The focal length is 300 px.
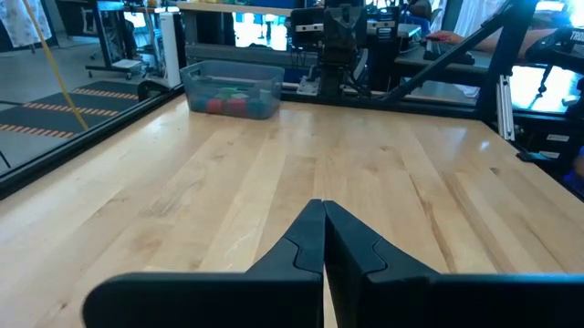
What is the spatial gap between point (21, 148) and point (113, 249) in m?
2.666

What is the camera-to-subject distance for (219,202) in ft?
1.168

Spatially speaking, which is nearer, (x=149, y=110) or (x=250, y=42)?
(x=149, y=110)

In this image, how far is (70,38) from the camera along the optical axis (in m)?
5.011

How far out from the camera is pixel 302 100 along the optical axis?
2.382 ft

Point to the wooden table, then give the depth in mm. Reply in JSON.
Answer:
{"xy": [383, 172], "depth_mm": 443}

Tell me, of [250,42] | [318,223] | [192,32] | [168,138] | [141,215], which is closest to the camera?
[318,223]

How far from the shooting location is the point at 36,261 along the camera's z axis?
0.863 feet

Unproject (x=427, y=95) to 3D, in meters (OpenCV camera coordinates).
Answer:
(0.383, -0.207, 0.847)

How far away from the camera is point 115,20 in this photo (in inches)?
158.44

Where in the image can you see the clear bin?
(234, 87)

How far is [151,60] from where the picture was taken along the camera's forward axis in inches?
169.80

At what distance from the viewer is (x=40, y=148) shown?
86.41 inches

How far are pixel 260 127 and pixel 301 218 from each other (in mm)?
496

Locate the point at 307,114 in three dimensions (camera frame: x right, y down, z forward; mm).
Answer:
(28, -116, 649)

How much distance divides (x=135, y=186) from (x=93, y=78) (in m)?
4.325

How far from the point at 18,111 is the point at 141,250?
11.697 feet

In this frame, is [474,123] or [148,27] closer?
[474,123]

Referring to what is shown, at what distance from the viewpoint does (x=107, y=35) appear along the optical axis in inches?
156.78
